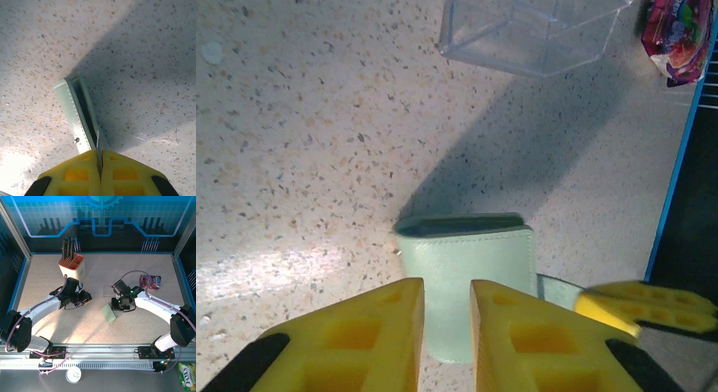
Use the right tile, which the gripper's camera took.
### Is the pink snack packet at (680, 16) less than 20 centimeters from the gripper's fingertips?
no

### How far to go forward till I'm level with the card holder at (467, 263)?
Around 83 millimeters forward.

